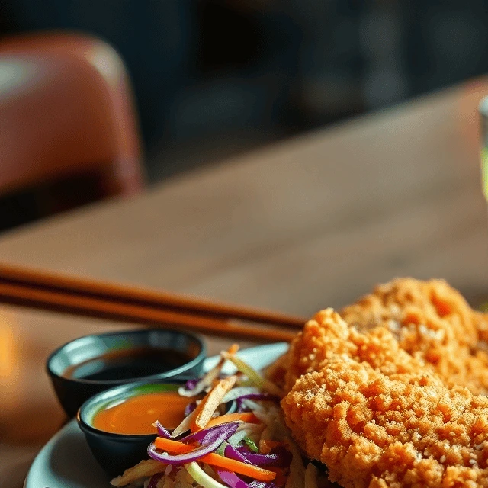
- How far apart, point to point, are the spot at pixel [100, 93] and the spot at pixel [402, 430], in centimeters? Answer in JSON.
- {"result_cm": 58.0}
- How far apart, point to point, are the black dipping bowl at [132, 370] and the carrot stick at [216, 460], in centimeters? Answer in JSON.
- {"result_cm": 15.3}
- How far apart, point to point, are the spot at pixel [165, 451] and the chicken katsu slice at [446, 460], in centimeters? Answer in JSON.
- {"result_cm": 11.6}
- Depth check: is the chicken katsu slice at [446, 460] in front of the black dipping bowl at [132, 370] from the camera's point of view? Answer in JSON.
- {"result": true}
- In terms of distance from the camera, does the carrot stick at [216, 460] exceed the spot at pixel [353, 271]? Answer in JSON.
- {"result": false}
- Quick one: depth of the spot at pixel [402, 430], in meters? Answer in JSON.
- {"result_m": 0.632}
